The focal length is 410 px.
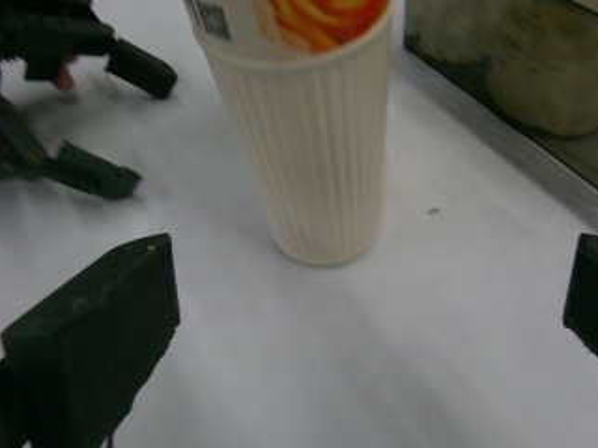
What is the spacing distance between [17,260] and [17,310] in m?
0.031

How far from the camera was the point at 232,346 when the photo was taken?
182 millimetres

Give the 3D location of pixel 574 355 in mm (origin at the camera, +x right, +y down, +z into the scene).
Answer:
(113, 54, 157)

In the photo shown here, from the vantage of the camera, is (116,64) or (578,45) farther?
(116,64)

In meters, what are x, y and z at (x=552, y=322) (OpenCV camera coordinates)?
(0.109, 0.042, 0.165)

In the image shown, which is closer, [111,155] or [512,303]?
[512,303]

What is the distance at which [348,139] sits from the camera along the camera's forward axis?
0.426ft

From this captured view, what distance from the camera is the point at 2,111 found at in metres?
0.202

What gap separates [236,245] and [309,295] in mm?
48

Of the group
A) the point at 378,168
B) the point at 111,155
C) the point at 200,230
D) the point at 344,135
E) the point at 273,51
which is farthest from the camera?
the point at 111,155

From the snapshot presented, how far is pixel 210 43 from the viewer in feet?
0.358

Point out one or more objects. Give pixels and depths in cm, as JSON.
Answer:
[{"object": "tray wall", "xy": [593, 159], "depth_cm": 18.6}]

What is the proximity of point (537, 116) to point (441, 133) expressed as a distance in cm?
5.0

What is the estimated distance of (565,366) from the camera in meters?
0.155

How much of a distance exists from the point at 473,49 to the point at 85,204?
23.6cm

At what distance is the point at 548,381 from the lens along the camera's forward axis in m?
0.153

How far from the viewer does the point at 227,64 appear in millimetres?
111

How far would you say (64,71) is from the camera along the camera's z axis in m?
0.268
